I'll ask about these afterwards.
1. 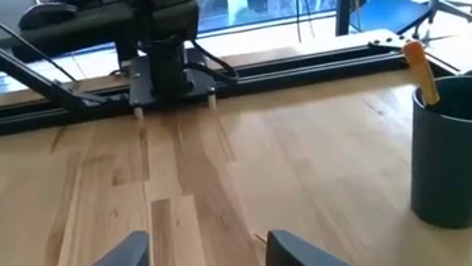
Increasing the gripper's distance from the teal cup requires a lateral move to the left.
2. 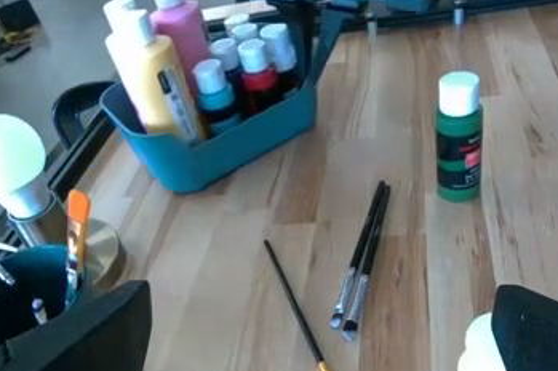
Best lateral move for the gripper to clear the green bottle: left.
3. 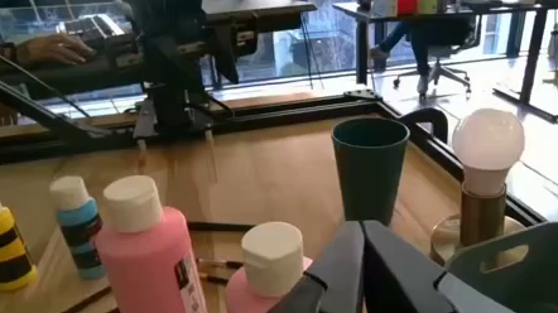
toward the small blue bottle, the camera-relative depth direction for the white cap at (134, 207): farther
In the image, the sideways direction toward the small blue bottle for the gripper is left.
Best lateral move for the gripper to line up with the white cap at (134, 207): left.
